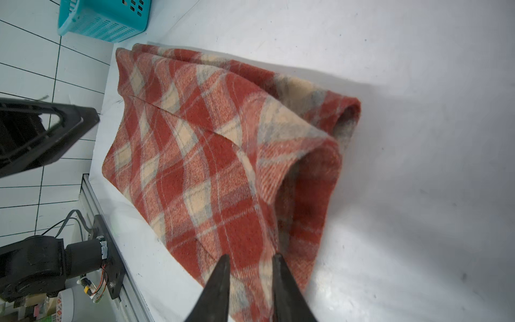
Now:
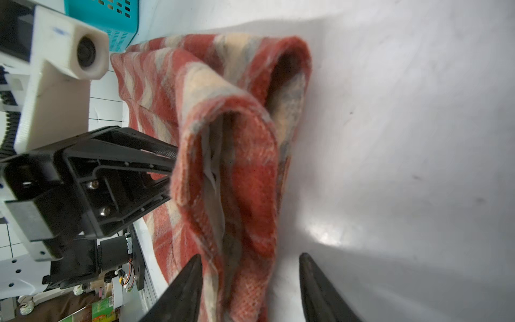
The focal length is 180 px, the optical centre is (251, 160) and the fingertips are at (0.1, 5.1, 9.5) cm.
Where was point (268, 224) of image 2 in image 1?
[322, 220]
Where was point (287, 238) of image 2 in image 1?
[327, 232]
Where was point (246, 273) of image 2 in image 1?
[295, 257]
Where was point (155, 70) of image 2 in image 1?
[196, 82]
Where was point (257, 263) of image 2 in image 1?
[306, 248]
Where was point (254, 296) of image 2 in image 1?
[307, 272]
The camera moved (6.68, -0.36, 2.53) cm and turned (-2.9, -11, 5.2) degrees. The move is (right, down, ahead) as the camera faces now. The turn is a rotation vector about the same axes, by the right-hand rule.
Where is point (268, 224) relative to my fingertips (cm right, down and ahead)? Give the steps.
Same point in image 1: (322, 220)
Lens distortion: small
With the camera's turn undone = (322, 220) rotated by (2.9, 11, -5.2) degrees = (370, 207)
Parallax in x = 370 − 268 = 102 px
Pixels from centre = 370 − 251 = 119 px
Depth = (focal length × move right − pixels from centre × move ahead) / parallax = (180 × 6.68 − 119 × 2.53) / 102 = (1202.4 − 301.07) / 102 = 901.33 / 102 = 8.8 cm
Right of the camera ≈ 0.8 cm
Down from the camera ≈ 2.9 cm
Offset = (right, down, depth) − fingertips = (0.8, 2.9, 8.8) − (0.1, 5.1, 9.5) = (0.7, -2.2, -0.7) cm
Between the fingers? no
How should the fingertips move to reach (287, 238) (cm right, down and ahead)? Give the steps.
Same point in image 1: (327, 232)
Lens distortion: small
With the camera's turn undone = (327, 232) rotated by (2.9, 11, -5.2) degrees = (377, 220)
Parallax in x = 377 − 287 = 90 px
Pixels from centre = 377 − 251 = 126 px
Depth = (focal length × move right − pixels from centre × move ahead) / parallax = (180 × 6.68 − 126 × 2.53) / 90 = (1202.4 − 318.78) / 90 = 883.62 / 90 = 9.8 cm
Right of the camera ≈ 2.0 cm
Down from the camera ≈ 3.9 cm
Offset = (right, down, depth) − fingertips = (2.0, 3.9, 9.8) − (0.1, 5.1, 9.5) = (1.9, -1.2, 0.3) cm
Between the fingers? maybe
